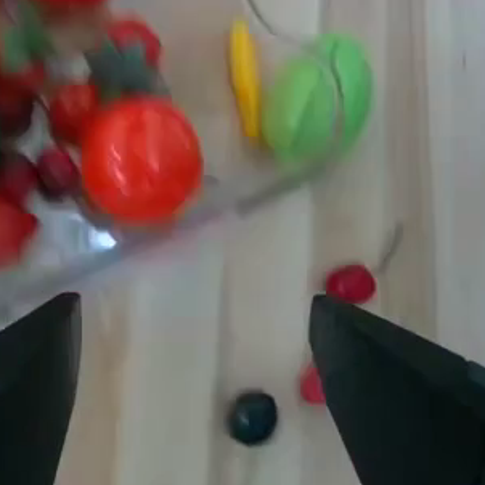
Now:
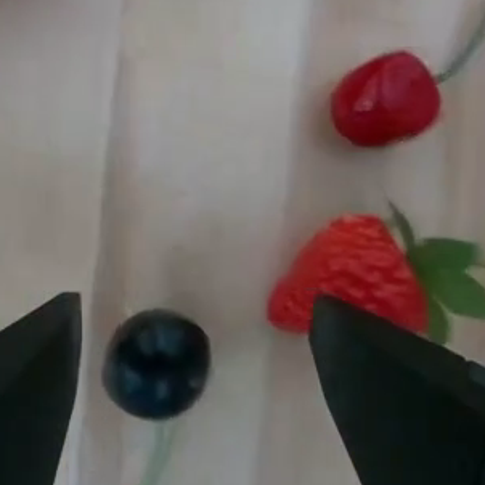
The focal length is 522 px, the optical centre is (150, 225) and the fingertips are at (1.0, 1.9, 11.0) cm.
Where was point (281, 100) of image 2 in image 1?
[299, 287]
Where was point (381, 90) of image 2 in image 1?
[345, 283]
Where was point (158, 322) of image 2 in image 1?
[252, 396]
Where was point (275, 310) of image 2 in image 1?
[305, 393]
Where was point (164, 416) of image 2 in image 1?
[255, 446]
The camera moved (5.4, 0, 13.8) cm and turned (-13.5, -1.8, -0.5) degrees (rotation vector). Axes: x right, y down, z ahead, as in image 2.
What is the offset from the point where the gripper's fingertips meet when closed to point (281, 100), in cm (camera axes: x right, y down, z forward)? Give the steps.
In image 1: (299, 287)
Lens distortion: small
Corrected for the turn = (299, 287) rotated by (13.5, 1.8, 0.5) degrees = (317, 165)
Shift in y = 165 - 100 = 65 px
Pixels from centre = 165 - 225 = -60 px
Depth = (focal length · move down - pixels from centre · move ahead) / shift = (522 · 0 - (-60) · 13.8) / 65 = (0 - (-828)) / 65 = 828 / 65 = 12.7 cm
Right of the camera = (x - centre x) · depth / focal length = (281 - 150) · 12.7 / 522 = 3.2 cm
Down from the camera = (y - centre y) · depth / focal length = (100 - 225) · 12.7 / 522 = -3.0 cm
Offset = (right, down, depth) - fingertips = (3.2, -3.0, 12.7) - (1.0, 1.9, 11.0) = (2.2, -4.9, 1.7) cm
Would closing now pinch that exact spot? no
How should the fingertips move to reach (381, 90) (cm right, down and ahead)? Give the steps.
In image 1: (345, 283)
Lens distortion: small
Corrected for the turn = (345, 283) rotated by (13.5, 1.8, 0.5) degrees = (364, 161)
Shift in y = 161 - 90 = 71 px
Pixels from centre = 161 - 225 = -64 px
Depth = (focal length · move down - pixels from centre · move ahead) / shift = (522 · 0 - (-64) · 13.8) / 71 = (0 - (-883.2)) / 71 = 883.2 / 71 = 12.4 cm
Right of the camera = (x - centre x) · depth / focal length = (381 - 150) · 12.4 / 522 = 5.5 cm
Down from the camera = (y - centre y) · depth / focal length = (90 - 225) · 12.4 / 522 = -3.2 cm
Offset = (right, down, depth) - fingertips = (5.5, -3.2, 12.4) - (1.0, 1.9, 11.0) = (4.5, -5.1, 1.4) cm
Would closing now pinch that exact spot? no
